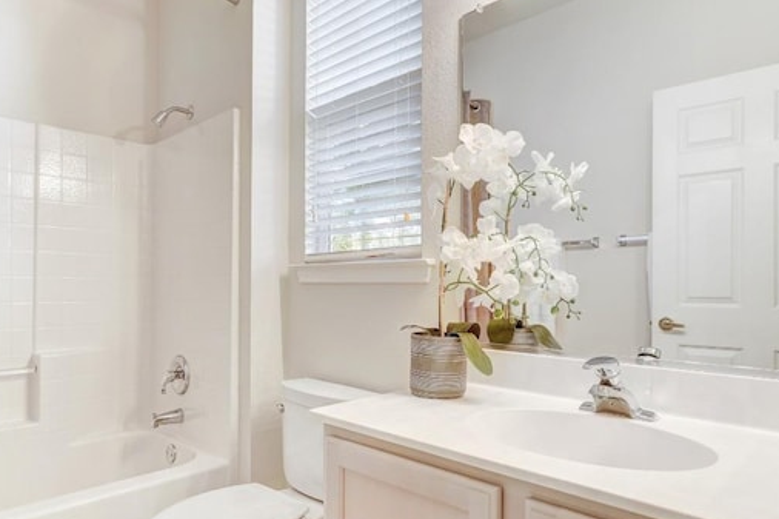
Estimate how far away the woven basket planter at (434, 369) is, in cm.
120.7
